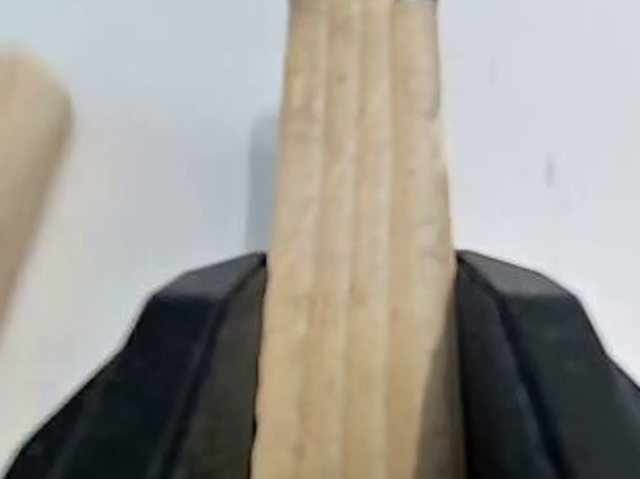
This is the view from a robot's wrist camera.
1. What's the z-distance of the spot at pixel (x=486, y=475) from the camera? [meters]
0.073 meters.
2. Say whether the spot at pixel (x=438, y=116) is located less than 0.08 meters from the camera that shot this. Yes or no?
No.
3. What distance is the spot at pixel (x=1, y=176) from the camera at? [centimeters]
It's 13.4 centimeters away.
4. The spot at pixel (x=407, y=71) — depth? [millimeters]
Approximately 109 millimeters.
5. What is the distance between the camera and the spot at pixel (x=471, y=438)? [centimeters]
About 8.0 centimeters from the camera.
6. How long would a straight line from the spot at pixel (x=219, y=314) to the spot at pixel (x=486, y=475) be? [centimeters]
It comes to 3.7 centimeters.
